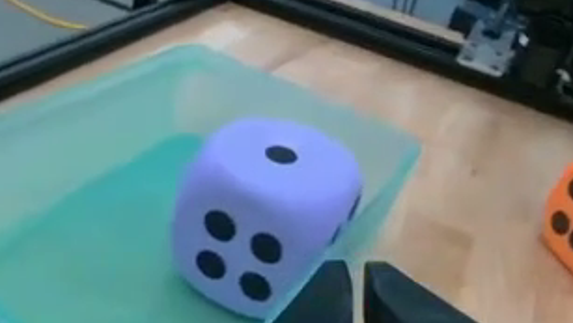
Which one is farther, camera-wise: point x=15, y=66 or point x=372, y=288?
Point x=15, y=66.

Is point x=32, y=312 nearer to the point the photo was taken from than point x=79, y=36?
Yes.

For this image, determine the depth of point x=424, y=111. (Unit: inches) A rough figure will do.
About 23 inches.

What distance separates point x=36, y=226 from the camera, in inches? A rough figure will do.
About 13 inches.

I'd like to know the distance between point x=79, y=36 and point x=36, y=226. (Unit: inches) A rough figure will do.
About 9 inches.

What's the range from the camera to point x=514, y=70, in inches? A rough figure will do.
About 25 inches.

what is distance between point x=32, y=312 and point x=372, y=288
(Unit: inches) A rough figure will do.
About 10 inches.

